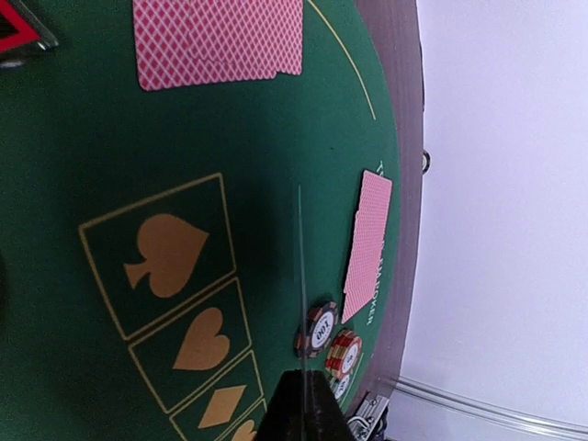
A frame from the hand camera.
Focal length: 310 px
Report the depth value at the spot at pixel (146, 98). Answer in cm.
8.1 cm

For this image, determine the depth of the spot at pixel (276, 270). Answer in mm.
151 mm

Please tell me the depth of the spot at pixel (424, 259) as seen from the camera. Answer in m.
0.480 m

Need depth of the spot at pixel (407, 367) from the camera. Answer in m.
0.635 m

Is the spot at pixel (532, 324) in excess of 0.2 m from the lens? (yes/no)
yes

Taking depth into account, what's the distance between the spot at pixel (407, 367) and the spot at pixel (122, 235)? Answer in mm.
715 mm

